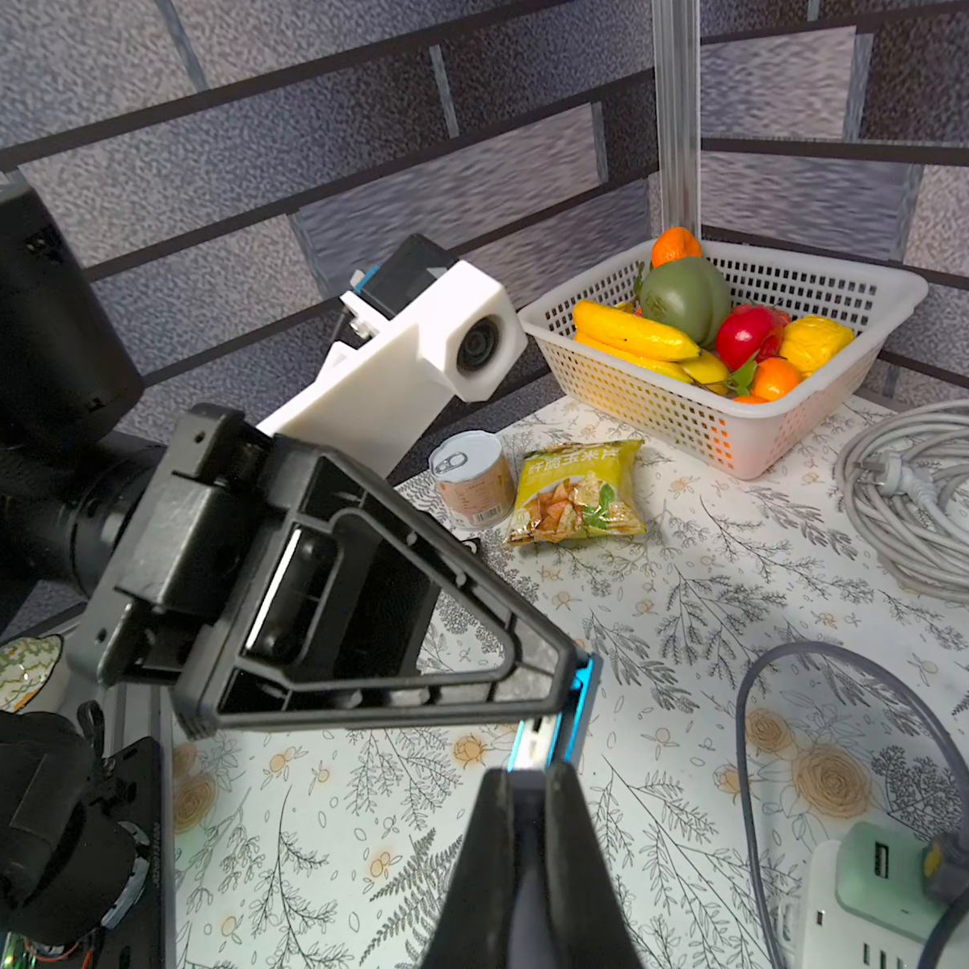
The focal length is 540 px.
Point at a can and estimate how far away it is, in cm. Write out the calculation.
Location: (468, 466)
Edge pixels: (456, 434), (491, 523)
Apparent span = √((491 − 456)² + (523 − 434)²) = 96 px
Real span ≈ 9.2 cm
Depth = focal length × real span / apparent span = 540 × 9.2 / 96 = 51.8 cm
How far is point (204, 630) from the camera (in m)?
0.132
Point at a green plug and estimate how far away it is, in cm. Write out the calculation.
Location: (883, 896)
Edge pixels: (873, 921), (910, 834)
Apparent span = √((910 − 873)² + (921 − 834)²) = 95 px
Real span ≈ 4.3 cm
Depth = focal length × real span / apparent span = 540 × 4.3 / 95 = 24.4 cm
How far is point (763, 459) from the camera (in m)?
0.489
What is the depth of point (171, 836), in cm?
38.5
